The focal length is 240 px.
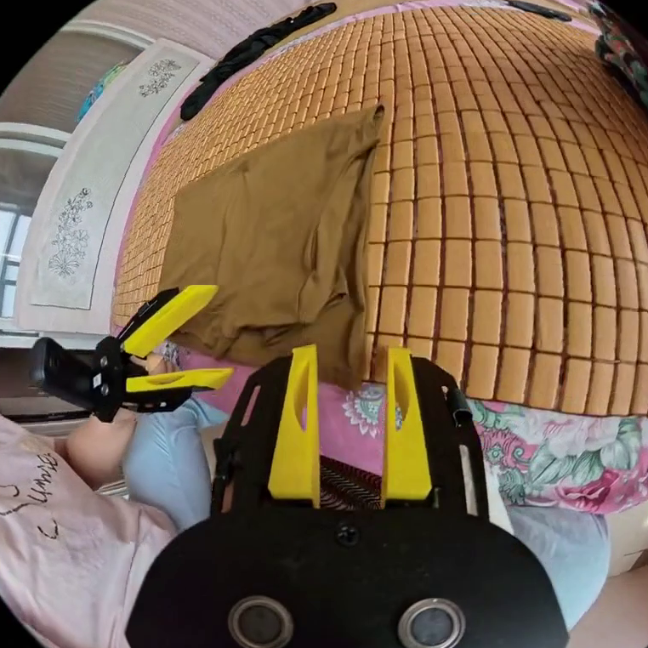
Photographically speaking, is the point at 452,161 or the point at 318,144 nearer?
the point at 452,161

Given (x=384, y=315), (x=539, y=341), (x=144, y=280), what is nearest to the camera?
(x=539, y=341)

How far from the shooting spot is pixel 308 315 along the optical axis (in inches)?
8.87

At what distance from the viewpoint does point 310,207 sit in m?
0.245

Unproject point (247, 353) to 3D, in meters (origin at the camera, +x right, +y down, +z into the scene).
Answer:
(-0.087, 0.032, 0.260)

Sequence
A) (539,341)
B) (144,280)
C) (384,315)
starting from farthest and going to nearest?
(144,280) > (384,315) > (539,341)

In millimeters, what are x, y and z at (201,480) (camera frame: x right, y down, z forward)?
(-244, 290, 367)

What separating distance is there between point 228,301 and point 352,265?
17.4 centimetres

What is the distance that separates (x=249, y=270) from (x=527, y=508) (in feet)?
1.239

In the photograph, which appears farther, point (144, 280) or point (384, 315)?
point (144, 280)

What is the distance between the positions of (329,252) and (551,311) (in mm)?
193

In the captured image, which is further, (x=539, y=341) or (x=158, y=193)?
(x=158, y=193)

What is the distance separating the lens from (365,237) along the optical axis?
0.205m

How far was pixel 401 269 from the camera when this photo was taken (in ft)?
0.608

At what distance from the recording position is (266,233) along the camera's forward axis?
274 millimetres

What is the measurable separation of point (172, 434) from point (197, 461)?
74 millimetres

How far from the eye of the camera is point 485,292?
14.7cm

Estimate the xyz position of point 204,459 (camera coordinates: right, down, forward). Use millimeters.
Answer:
(-260, 276, 420)

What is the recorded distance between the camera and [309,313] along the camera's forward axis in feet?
0.738

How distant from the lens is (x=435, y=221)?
0.172m

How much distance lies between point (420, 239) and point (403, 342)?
8.6cm

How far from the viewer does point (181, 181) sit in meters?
0.508

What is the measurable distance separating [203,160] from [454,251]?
58.1cm
